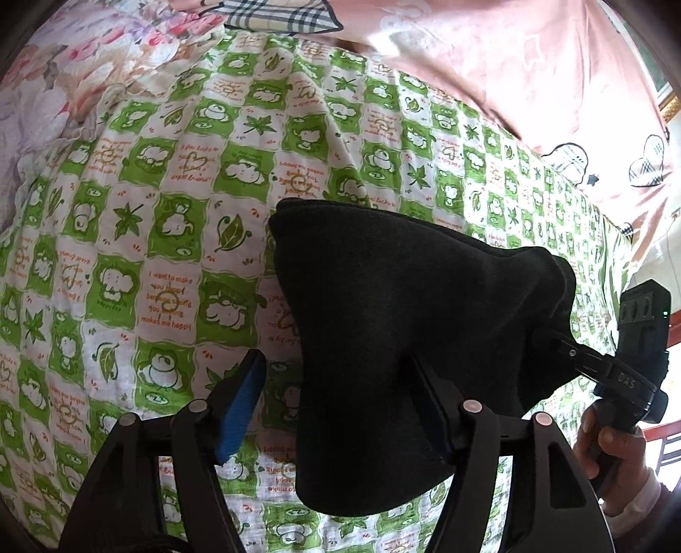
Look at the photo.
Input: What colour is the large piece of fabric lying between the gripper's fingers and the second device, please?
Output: It is black.
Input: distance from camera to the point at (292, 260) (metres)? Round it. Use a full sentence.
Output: From the lens, the point at (292, 260) is about 0.11 meters away.
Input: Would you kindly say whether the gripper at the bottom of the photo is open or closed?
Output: It is open.
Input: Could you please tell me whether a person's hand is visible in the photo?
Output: Yes, at the right edge.
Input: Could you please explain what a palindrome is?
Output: A palindrome is a word or phrase that reads the same forwards and backwards, such as "level".
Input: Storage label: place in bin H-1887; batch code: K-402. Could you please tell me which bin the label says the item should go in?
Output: The label says it should go in bin H-1887.
